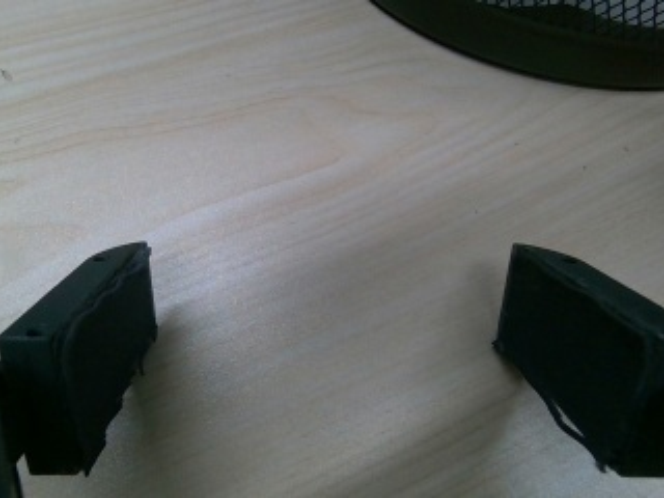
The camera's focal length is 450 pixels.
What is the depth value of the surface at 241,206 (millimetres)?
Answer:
120 millimetres
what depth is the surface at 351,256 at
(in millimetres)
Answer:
116 millimetres
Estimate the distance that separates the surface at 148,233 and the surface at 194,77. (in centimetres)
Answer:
5.8 centimetres
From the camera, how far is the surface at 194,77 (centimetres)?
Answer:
14.1 centimetres
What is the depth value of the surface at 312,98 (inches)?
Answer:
5.5 inches
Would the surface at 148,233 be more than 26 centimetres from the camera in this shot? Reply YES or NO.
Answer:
NO
